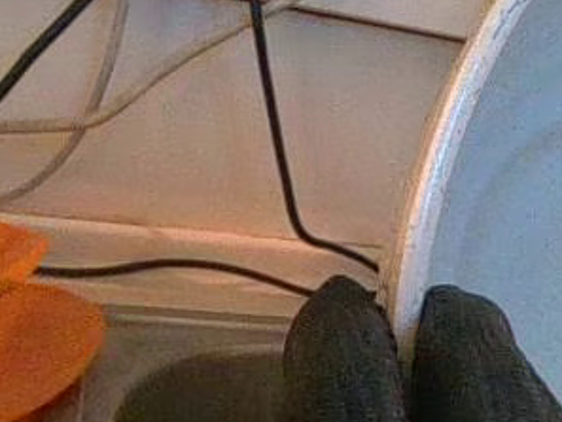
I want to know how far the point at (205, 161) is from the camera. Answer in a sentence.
In this image, the depth of the point at (205, 161) is roughly 553 millimeters.
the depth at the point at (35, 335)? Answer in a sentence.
Seen from the camera, the point at (35, 335) lies at a depth of 413 millimeters.
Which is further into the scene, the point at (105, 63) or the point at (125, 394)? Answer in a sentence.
Measured from the camera, the farther of the point at (105, 63) and the point at (125, 394) is the point at (105, 63).
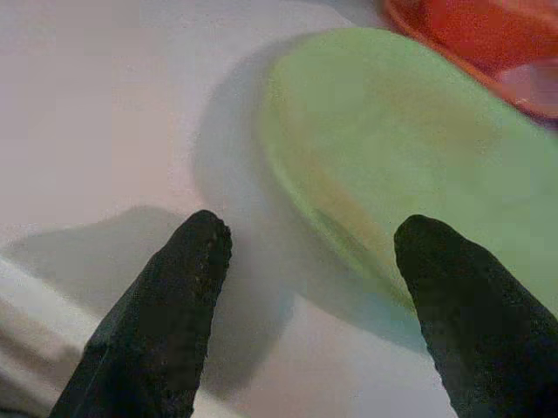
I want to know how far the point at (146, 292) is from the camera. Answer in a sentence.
In this image, the depth of the point at (146, 292) is roughly 66 millimeters.
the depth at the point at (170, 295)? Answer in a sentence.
Seen from the camera, the point at (170, 295) lies at a depth of 65 millimeters.
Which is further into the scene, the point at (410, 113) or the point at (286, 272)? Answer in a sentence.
Measured from the camera, the farther of the point at (410, 113) and the point at (286, 272) is the point at (410, 113).
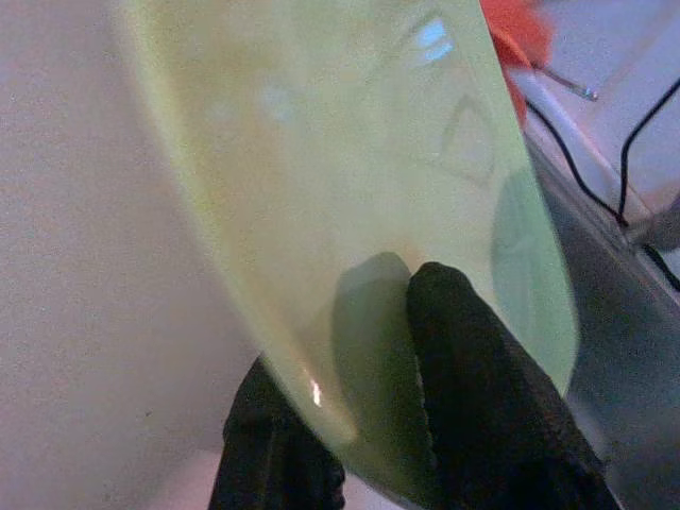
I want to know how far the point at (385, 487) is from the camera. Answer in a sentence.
In this image, the depth of the point at (385, 487) is roughly 67 millimeters.
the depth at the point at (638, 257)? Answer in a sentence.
Seen from the camera, the point at (638, 257) lies at a depth of 458 millimeters.
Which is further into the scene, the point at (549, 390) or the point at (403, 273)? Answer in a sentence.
Measured from the camera, the farther of the point at (549, 390) and the point at (403, 273) is the point at (403, 273).
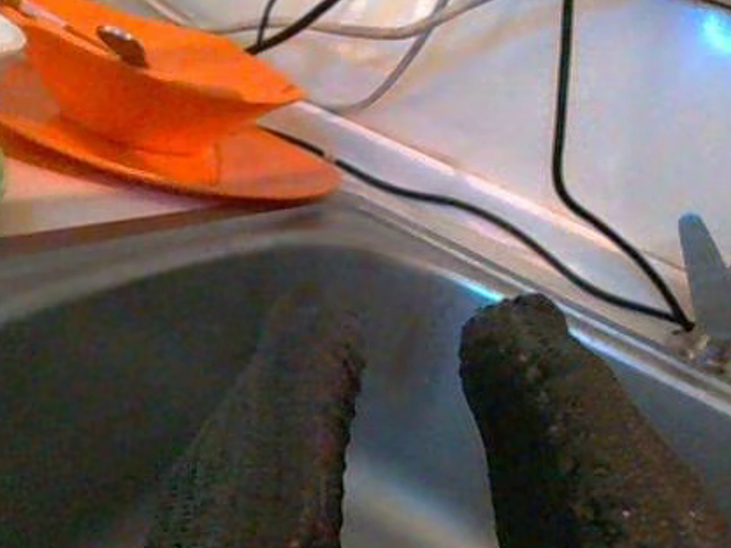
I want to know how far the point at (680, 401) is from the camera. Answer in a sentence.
In this image, the depth of the point at (680, 401) is roughly 396 millimeters.
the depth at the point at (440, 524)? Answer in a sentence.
Seen from the camera, the point at (440, 524) lies at a depth of 460 millimeters.
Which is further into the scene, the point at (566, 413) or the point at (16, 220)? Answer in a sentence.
Measured from the camera, the farther of the point at (566, 413) and the point at (16, 220) is the point at (16, 220).
